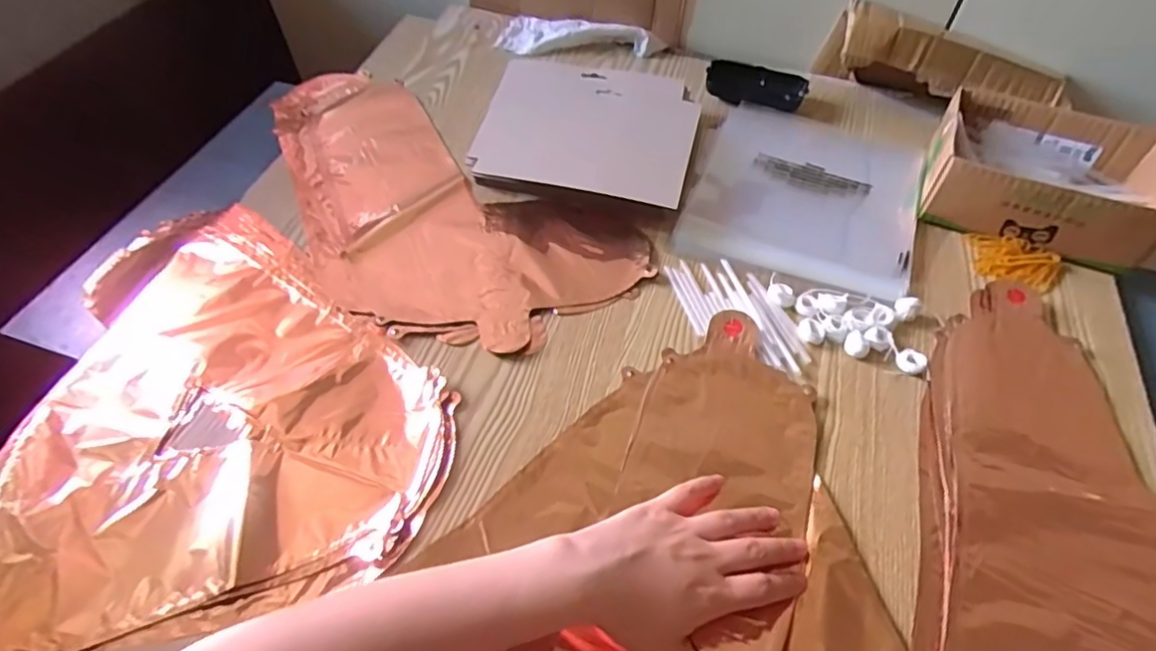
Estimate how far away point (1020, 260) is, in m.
0.535
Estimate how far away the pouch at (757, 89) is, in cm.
70.4
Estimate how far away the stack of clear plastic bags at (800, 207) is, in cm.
60.0
